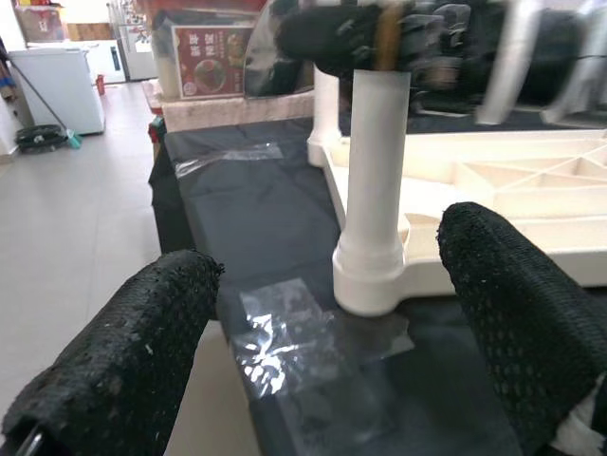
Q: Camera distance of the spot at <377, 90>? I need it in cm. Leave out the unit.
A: 21.9
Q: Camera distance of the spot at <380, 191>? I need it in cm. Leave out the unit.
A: 25.5
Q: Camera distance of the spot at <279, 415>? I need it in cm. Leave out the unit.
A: 21.8
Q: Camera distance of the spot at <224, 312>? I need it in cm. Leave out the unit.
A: 30.2
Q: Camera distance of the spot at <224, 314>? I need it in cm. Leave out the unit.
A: 29.9
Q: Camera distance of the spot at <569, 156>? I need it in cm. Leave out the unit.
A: 48.0
